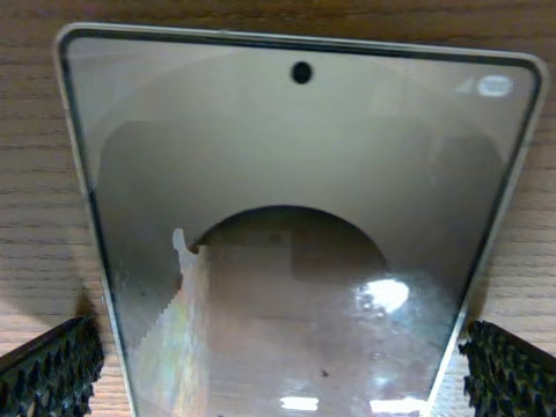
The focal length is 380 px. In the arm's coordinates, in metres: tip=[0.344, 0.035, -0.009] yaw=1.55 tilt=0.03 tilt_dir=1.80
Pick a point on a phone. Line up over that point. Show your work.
Phone: pixel (300, 209)
Where the gripper would land: (287, 341)
Error right in the image ≈ 0.003 m
Error up in the image ≈ 0.038 m
Image right, in the arm's axes = (cos(yaw), sin(yaw)) = (cos(1.55), sin(1.55)) = (0.021, 1.000)
Image up, in the arm's axes = (-sin(yaw), cos(yaw)) = (-1.000, 0.021)
Move = error right × image right + error up × image up = 0.003 × (0.021, 1.000) + 0.038 × (-1.000, 0.021) = (-0.038, 0.004) m
Goal = tip + move = (0.344, 0.035) + (-0.038, 0.004) = (0.306, 0.039) m
Distance to move = √((-0.038)² + 0.004²) = 0.038 m
Lined up already (within 0.02 m)? 0.038 ≥ 0.02, so no
